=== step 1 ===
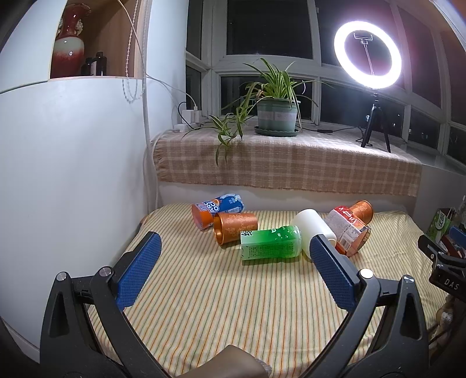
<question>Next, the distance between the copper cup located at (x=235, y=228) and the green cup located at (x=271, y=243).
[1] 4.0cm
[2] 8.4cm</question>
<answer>[2] 8.4cm</answer>
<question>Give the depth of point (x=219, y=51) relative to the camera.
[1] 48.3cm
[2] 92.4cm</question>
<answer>[2] 92.4cm</answer>
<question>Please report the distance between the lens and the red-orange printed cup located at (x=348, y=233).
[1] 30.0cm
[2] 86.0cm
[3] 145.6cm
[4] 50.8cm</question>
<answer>[1] 30.0cm</answer>
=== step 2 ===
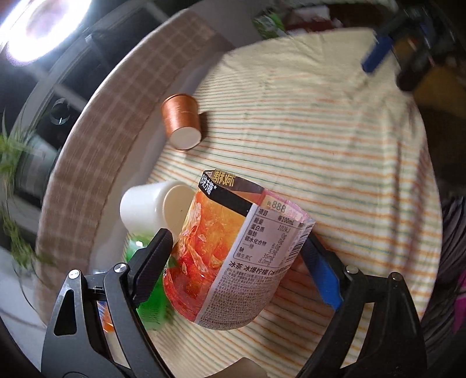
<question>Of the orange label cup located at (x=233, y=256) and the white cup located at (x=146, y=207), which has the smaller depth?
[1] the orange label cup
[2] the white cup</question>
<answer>[1] the orange label cup</answer>
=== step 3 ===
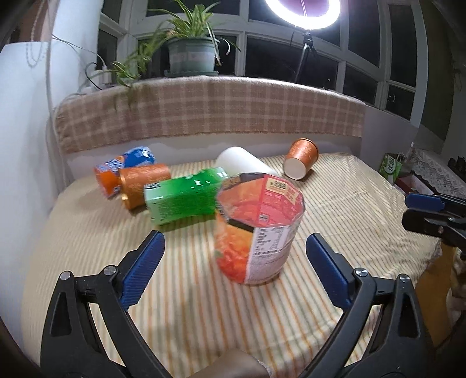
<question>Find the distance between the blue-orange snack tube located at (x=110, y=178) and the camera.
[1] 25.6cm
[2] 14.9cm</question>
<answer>[1] 25.6cm</answer>
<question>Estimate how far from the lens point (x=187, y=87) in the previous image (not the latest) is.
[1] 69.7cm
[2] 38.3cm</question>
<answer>[2] 38.3cm</answer>
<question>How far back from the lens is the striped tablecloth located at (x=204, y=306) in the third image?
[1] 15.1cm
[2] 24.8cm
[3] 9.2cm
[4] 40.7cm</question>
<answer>[1] 15.1cm</answer>
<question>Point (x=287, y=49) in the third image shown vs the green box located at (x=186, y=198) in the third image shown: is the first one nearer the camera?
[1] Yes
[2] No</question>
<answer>[2] No</answer>
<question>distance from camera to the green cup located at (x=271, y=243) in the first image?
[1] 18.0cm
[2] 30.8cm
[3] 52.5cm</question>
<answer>[2] 30.8cm</answer>
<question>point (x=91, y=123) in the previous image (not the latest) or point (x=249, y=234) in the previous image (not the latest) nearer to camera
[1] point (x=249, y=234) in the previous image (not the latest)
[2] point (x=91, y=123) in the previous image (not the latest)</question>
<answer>[1] point (x=249, y=234) in the previous image (not the latest)</answer>
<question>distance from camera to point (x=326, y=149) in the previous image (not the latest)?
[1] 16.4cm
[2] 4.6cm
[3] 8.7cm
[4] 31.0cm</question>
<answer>[1] 16.4cm</answer>
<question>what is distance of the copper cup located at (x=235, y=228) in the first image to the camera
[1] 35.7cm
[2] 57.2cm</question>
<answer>[1] 35.7cm</answer>
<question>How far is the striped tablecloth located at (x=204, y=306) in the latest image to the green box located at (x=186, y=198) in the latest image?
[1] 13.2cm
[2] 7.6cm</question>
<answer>[1] 13.2cm</answer>
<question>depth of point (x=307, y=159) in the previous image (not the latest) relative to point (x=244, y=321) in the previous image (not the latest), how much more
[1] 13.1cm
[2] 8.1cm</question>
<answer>[2] 8.1cm</answer>
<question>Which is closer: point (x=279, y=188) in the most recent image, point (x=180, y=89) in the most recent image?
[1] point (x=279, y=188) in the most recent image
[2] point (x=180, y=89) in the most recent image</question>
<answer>[1] point (x=279, y=188) in the most recent image</answer>
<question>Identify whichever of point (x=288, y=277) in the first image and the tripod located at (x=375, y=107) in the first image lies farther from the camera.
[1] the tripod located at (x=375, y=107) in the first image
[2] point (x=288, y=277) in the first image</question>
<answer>[1] the tripod located at (x=375, y=107) in the first image</answer>
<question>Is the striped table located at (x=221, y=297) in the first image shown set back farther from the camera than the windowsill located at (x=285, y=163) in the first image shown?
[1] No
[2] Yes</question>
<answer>[1] No</answer>
